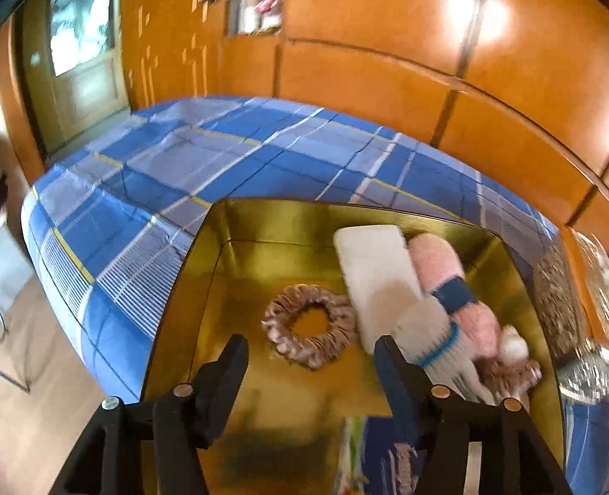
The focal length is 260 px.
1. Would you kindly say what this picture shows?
It shows a gripper held over an open gold box of small soft items on a bed with a blue checked cover.
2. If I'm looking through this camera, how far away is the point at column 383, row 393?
16.0 cm.
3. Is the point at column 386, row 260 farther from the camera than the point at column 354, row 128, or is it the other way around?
The point at column 354, row 128.
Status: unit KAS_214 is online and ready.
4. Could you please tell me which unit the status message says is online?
The unit that is online is KAS_214.
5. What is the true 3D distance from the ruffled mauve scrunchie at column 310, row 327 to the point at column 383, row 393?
7.6 cm.
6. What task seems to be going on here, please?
The gripper seems to be picking items out of a box or placing them into it.
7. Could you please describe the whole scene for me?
A shiny gold box sits on a bed with a blue plaid cover, and the dark jaws of a gripper reach in from the bottom of the view. Inside the box are a ruffled mauve scrunchie, a white block-like item, some pink and white soft toys and a dark blue packet. Behind the bed are orange-brown wooden panels, with a door at the upper left.
